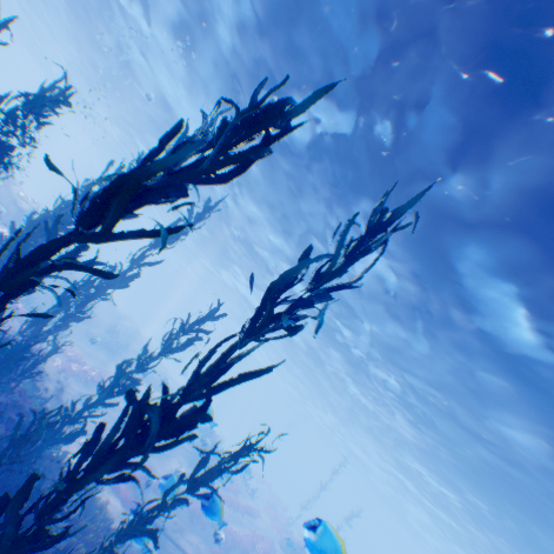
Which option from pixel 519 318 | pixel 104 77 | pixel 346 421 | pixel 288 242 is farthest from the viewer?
pixel 346 421

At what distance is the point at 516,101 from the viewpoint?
7.10 meters

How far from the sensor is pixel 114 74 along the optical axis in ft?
80.1

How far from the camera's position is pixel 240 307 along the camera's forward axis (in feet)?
147

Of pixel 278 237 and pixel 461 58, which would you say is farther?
pixel 278 237

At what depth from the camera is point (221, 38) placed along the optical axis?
12625 mm

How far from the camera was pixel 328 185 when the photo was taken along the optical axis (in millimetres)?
13276

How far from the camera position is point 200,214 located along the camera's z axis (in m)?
10.3

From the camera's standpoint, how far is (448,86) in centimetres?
785

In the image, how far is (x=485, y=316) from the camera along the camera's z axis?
11369 mm

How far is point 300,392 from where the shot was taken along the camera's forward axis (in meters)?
50.6

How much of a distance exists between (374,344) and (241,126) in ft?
56.7

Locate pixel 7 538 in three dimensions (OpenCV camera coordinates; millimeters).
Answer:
(-2463, 2388, 3100)

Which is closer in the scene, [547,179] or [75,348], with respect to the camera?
[547,179]

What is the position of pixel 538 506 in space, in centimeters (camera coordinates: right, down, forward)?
(1093, 974, 1653)

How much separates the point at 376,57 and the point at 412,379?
14283 mm

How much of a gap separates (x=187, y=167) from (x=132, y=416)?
2.47 metres

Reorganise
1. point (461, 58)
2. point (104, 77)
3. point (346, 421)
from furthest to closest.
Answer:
point (346, 421) > point (104, 77) > point (461, 58)

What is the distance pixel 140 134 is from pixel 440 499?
118 ft

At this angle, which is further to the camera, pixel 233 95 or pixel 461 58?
pixel 233 95

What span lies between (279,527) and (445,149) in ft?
90.3

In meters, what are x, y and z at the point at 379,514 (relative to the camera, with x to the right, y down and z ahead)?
(19.50, 46.11, 72.66)

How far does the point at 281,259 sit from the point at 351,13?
47.0 ft
